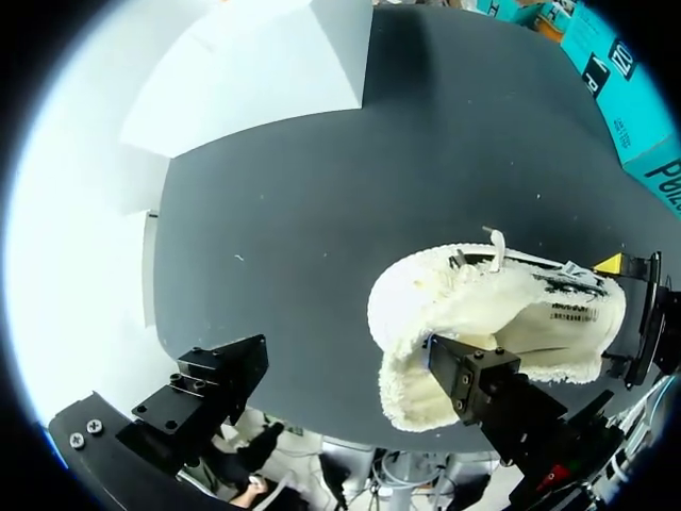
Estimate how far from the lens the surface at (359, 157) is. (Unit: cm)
The depth is 20.3 cm.
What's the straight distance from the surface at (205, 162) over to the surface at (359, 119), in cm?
Looks like 23.6 cm.
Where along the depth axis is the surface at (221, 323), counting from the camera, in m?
Roughly 0.253 m.
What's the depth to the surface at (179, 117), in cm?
18.1 cm, roughly.
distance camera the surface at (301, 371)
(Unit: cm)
Looks like 21.9 cm.
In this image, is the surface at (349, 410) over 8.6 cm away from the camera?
yes
